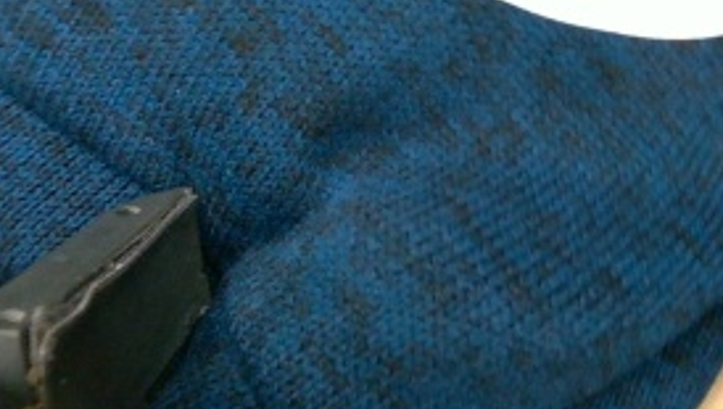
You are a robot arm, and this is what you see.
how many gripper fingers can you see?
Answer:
there's one gripper finger in view.
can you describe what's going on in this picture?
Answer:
a close-up of a knitted blue material with dark flecks, lying in soft folds across most of the view. a worn, dark gripper finger reaches in at the lower left, and there's a bright white patch at the top right.
What is the depth value of the fabric at x=444, y=215, in cm? Roughly is fine. Use a full sentence.
Answer:
The camera sees the fabric at x=444, y=215 at a depth of 8 cm.
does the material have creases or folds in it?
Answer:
yes, it does.
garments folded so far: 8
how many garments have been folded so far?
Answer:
8 garments have been folded so far.
